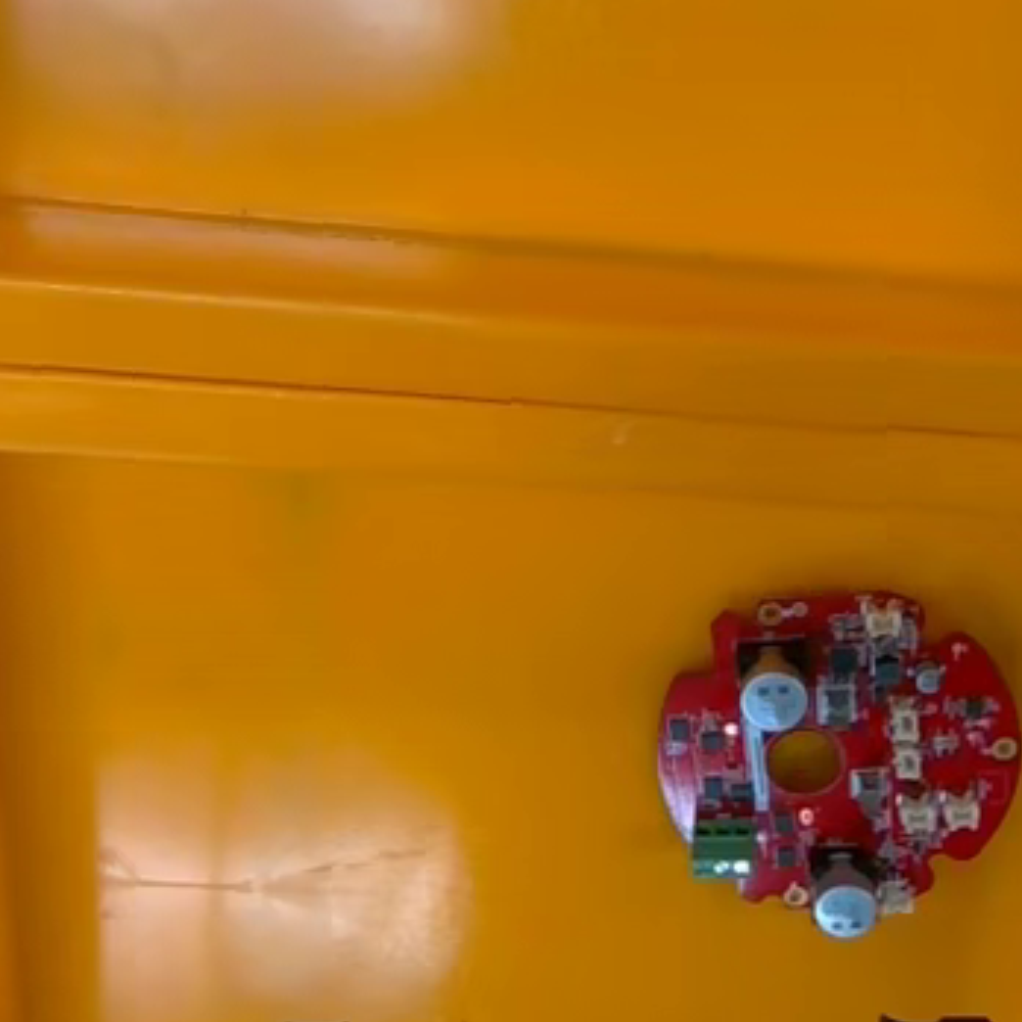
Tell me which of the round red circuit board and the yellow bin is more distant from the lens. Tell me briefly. The round red circuit board is the more distant one.
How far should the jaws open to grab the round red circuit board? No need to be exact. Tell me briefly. About 91 mm across.
